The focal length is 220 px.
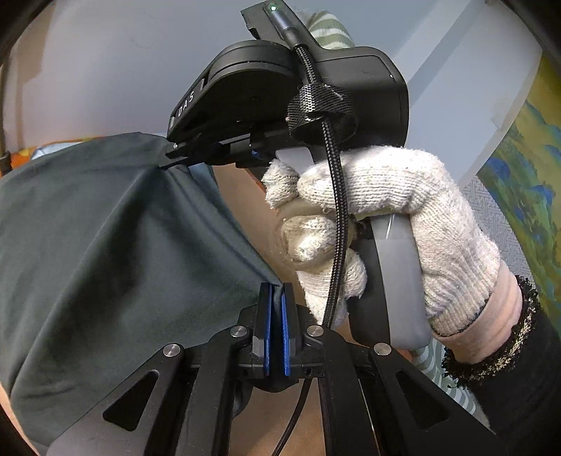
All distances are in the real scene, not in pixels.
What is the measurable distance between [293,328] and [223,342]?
0.092 ft

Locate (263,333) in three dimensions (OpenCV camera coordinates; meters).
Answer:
(-0.005, 0.038, 0.075)

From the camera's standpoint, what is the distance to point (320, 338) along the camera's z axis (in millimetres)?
73

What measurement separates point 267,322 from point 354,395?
4.7cm

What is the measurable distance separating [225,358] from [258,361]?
0.012 m

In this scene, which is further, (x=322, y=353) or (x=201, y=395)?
(x=322, y=353)

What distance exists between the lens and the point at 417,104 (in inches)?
25.91

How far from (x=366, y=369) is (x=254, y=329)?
0.150ft

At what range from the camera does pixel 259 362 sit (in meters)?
0.065

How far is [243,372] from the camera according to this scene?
0.064 meters

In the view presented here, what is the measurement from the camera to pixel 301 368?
0.065m

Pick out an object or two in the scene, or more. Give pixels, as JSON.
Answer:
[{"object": "dark pants", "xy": [105, 253]}]

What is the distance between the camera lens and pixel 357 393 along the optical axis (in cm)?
4.6

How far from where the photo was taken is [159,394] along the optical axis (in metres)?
0.042

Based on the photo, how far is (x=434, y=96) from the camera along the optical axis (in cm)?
58.4

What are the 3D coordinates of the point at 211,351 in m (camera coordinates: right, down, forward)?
(-0.022, 0.041, 0.064)

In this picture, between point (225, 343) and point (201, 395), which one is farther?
point (225, 343)

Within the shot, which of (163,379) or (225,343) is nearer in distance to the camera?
(163,379)
